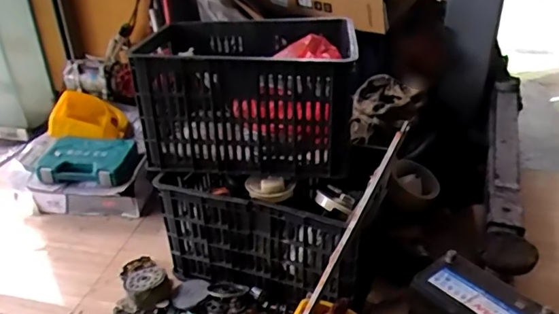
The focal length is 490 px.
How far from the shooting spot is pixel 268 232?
1.09 m

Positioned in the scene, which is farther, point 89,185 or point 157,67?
point 89,185

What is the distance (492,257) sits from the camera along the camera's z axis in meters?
1.12

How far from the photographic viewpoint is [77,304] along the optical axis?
3.991 feet

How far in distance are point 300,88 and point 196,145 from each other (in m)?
0.29

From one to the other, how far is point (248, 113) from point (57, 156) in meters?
0.73

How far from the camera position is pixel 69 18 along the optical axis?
204.4 cm

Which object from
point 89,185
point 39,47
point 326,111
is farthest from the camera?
point 39,47

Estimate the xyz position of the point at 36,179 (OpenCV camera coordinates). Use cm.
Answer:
(-73.5, 6.9, 149.1)

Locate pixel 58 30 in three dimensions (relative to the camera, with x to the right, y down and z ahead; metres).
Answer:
(-0.977, -0.560, 2.175)

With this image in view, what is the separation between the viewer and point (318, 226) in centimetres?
102.9

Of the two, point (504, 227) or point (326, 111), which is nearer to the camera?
point (326, 111)

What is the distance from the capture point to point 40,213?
1.54m

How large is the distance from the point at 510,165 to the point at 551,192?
18.8 cm

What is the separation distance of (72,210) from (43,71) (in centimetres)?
123.2

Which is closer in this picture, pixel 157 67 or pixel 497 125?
pixel 157 67

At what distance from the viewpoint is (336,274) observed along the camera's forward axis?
1070 millimetres

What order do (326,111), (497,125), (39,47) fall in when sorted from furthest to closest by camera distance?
(39,47) > (497,125) > (326,111)

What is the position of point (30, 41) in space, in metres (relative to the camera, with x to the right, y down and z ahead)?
(-1.185, -0.550, 2.350)

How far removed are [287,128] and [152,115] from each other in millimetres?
317

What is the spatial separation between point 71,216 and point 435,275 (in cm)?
108.2

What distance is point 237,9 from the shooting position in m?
2.00

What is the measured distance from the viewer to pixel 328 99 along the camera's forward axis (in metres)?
1.04
